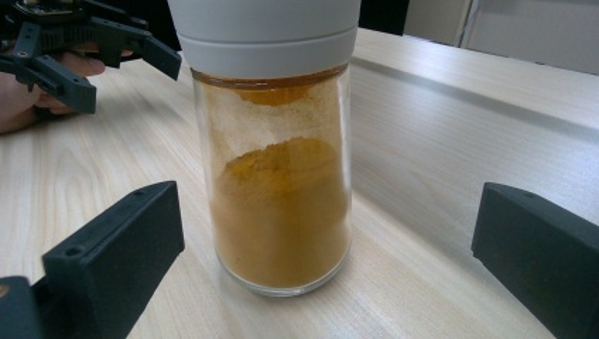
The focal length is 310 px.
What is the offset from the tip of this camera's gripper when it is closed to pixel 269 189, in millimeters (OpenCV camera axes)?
(-21, 2, 12)

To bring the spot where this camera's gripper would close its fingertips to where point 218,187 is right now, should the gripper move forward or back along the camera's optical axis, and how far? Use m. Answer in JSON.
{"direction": "forward", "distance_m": 0.021}

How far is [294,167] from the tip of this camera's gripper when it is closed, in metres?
0.015

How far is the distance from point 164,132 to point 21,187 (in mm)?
118

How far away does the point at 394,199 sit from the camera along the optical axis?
8.54 inches

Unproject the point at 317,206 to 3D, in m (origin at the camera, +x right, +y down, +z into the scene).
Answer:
(0.008, 0.016, 0.133)

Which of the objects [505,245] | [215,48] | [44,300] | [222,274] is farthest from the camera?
[222,274]

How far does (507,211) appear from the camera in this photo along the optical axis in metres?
0.077

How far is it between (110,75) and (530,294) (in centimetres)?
52.6

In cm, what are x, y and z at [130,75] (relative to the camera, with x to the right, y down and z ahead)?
(-24.5, -13.7, 44.5)

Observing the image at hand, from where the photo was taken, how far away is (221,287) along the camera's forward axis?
0.163m

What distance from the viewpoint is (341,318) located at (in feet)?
0.485

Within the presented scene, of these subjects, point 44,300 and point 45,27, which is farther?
point 45,27

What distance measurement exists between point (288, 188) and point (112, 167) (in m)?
0.202

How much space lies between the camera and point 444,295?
6.16 inches

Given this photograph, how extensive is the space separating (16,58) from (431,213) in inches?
13.91

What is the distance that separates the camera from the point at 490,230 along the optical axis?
0.082 m

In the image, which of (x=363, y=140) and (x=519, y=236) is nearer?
(x=519, y=236)

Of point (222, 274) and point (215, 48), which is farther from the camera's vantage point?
point (222, 274)

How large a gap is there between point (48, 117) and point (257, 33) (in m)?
0.357

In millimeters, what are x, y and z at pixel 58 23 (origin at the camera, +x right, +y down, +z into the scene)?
(-241, -147, 306)

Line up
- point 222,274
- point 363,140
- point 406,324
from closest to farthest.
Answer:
point 406,324, point 222,274, point 363,140

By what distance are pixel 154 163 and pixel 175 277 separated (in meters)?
0.126

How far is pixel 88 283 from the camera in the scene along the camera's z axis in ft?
0.186

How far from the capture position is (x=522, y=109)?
331 mm

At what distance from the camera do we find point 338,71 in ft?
0.366

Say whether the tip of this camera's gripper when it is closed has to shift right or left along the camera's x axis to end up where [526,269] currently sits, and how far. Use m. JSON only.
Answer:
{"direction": "right", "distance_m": 0.046}
